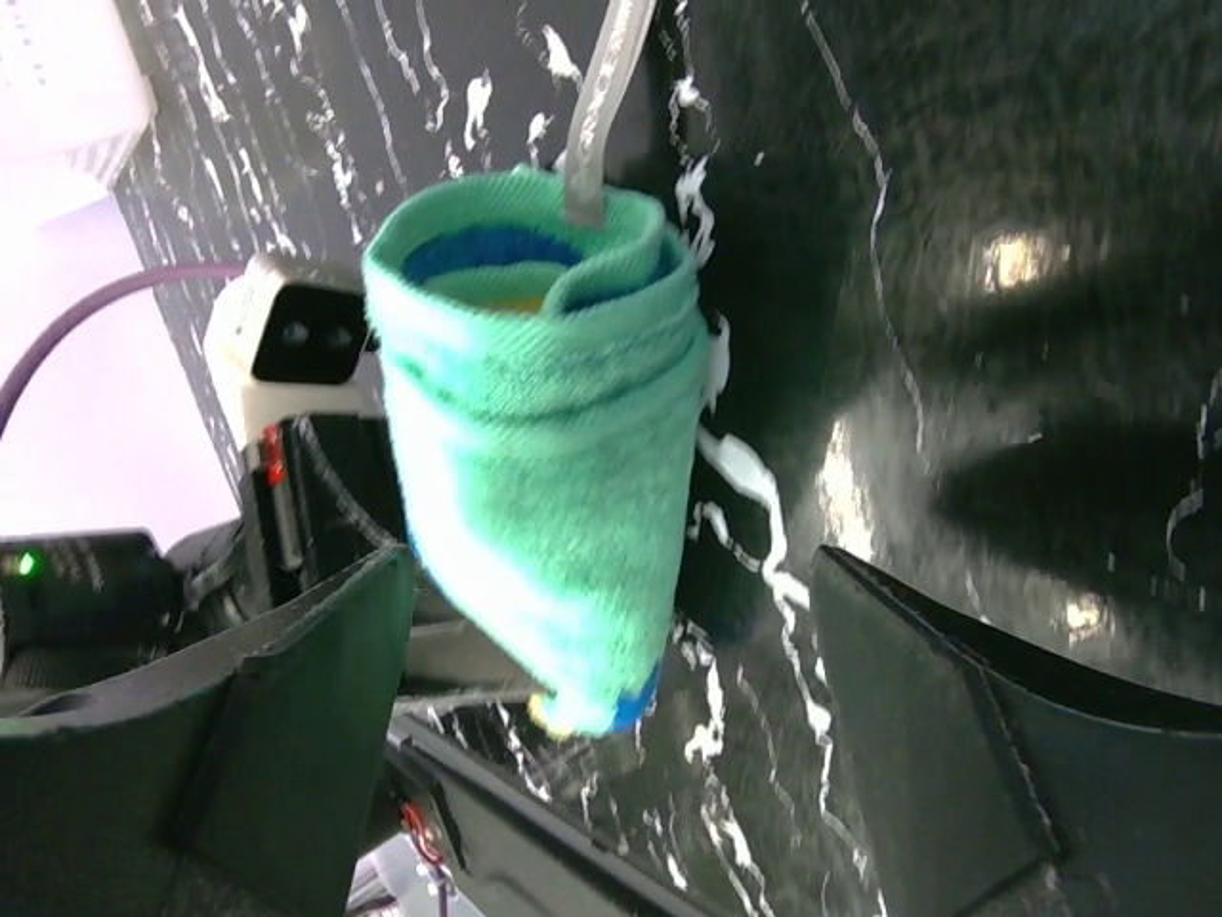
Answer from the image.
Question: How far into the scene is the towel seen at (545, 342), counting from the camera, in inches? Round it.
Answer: 5 inches

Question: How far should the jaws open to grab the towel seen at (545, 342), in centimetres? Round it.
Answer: 7 centimetres

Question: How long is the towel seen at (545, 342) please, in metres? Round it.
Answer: 0.15 metres

